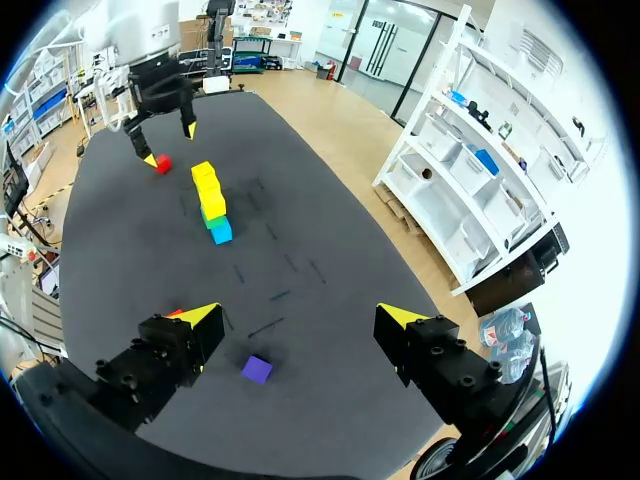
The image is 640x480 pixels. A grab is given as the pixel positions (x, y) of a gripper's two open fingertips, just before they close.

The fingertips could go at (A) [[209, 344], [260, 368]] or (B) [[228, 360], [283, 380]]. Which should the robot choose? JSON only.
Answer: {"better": "B", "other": "finger_hits_object"}

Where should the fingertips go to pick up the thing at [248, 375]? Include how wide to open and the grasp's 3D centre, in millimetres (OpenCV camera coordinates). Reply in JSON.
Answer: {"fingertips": [[239, 360], [274, 377]], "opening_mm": 52, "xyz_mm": [-67, 180, 234]}

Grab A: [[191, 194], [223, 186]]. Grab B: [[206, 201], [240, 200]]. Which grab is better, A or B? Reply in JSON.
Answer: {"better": "A", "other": "finger_hits_object"}

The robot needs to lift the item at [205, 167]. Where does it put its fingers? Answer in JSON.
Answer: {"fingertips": [[194, 204], [226, 193]]}

